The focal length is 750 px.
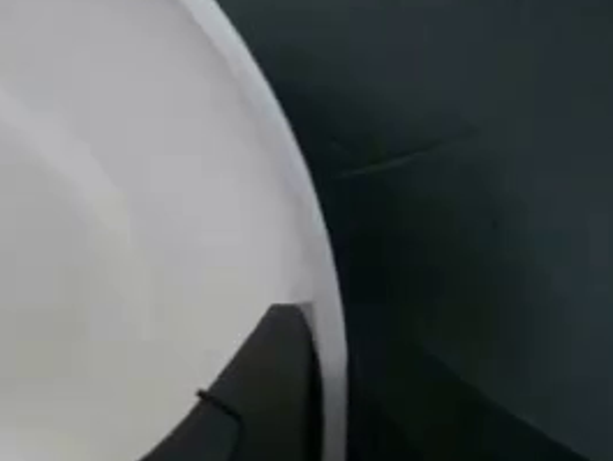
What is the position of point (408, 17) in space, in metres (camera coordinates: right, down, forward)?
(0.021, -0.045, 0.159)

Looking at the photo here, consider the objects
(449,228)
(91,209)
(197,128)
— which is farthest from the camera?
(449,228)

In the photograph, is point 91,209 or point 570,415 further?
point 570,415

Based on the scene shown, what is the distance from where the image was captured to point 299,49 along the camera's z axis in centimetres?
15.9

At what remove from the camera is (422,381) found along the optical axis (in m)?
0.079

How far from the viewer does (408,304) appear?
166 mm

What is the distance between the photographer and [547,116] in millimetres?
162

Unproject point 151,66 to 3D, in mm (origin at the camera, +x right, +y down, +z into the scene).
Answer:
(-25, -26, 118)

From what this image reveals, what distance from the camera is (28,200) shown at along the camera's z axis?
0.142m

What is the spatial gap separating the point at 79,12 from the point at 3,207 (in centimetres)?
4.6

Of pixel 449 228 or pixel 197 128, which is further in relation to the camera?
pixel 449 228

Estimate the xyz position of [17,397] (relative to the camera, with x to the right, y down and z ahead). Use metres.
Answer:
(-0.060, 0.034, 0.149)

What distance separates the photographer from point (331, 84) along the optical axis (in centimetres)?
16.0

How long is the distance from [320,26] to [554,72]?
1.98 inches

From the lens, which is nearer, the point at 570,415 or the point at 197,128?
the point at 197,128

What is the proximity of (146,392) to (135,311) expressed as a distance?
0.053 ft

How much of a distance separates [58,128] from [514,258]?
9.9cm

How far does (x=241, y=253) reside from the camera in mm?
124

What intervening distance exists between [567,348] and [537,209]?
0.031 meters

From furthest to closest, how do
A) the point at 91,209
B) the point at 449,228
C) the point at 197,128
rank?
the point at 449,228
the point at 91,209
the point at 197,128

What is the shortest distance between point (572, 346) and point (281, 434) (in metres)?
0.119

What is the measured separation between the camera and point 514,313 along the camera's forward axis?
0.168 meters

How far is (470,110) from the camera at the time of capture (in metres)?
0.162
